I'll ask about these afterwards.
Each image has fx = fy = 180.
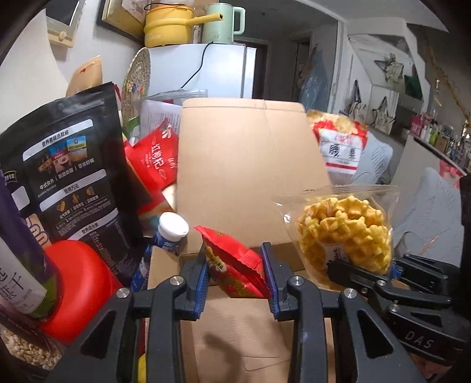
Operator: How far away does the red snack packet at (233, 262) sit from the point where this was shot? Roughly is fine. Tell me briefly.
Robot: Approximately 92 mm.
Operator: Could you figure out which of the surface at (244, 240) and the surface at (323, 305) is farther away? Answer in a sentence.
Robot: The surface at (244, 240) is the farther one.
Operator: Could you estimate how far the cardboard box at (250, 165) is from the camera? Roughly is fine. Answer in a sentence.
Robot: It's about 245 mm away.
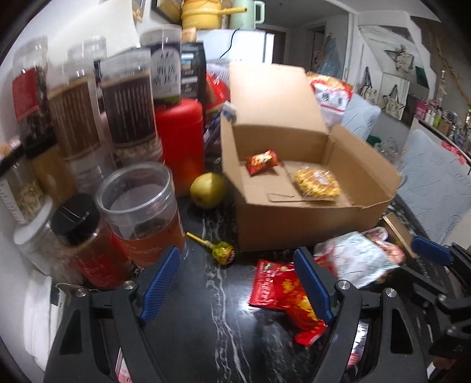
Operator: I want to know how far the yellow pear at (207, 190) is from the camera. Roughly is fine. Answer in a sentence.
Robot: I'd estimate 258 mm.
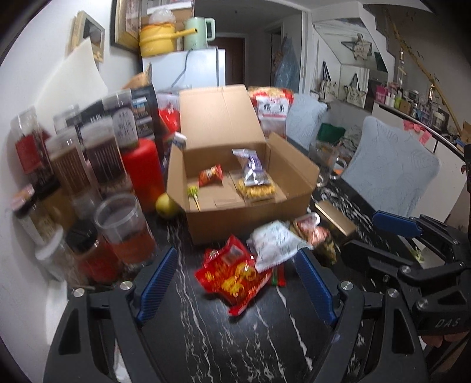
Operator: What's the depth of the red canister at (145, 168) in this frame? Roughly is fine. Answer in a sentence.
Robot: It's roughly 323 mm from the lens.
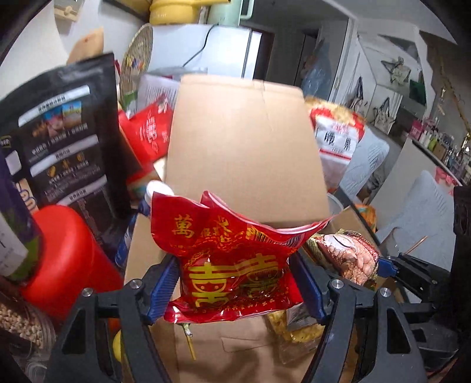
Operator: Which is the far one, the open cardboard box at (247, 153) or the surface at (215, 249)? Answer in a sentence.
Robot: The open cardboard box at (247, 153) is more distant.
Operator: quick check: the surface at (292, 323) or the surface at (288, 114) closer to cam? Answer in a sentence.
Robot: The surface at (292, 323) is nearer the lens.
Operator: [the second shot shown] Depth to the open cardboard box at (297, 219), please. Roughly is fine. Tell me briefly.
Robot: Close to 191 mm.
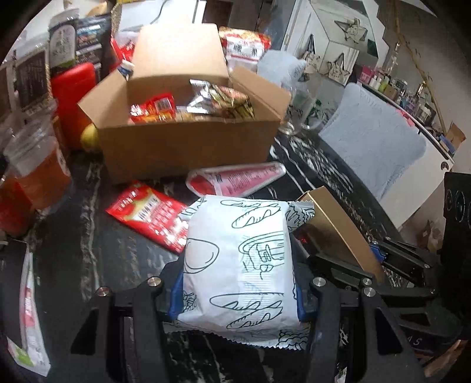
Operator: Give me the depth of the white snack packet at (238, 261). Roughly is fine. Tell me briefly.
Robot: 75 mm, roughly.
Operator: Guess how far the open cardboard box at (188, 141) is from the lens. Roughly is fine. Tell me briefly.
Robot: 197 mm from the camera.
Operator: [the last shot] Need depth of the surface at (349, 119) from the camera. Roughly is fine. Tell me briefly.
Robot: Looks like 598 mm.
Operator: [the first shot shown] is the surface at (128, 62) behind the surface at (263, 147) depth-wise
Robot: Yes
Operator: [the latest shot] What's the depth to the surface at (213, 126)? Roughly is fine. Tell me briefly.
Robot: 191 mm, roughly.
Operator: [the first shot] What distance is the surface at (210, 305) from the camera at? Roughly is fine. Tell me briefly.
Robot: About 224 mm from the camera.
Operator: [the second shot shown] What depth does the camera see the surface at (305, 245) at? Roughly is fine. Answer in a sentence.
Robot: Its depth is about 237 mm.
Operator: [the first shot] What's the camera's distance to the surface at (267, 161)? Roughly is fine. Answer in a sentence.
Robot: It's 252 mm away.
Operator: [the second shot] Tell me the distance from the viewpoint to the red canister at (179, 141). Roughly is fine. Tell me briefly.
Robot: Depth: 238 mm.
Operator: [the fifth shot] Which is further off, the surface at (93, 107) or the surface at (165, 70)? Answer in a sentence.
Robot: That's the surface at (165, 70).
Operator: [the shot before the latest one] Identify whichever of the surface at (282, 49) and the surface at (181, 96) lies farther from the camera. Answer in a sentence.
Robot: The more distant is the surface at (282, 49).
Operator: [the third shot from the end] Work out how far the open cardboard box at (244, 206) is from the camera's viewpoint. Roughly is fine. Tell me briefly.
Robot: About 284 mm from the camera.
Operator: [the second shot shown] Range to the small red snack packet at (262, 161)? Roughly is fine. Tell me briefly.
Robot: Roughly 354 mm from the viewpoint.
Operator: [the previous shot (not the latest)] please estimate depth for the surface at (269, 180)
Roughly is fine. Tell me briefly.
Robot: Somewhere near 234 mm.
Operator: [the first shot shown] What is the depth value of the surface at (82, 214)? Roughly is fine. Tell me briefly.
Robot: Close to 140 mm.
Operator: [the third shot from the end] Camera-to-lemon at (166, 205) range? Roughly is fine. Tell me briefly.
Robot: About 347 mm.
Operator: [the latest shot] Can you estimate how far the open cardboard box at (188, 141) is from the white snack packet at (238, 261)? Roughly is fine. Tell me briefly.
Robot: About 164 mm, straight-line.
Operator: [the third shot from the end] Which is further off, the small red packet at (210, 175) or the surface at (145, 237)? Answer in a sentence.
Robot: The small red packet at (210, 175) sits farther back.
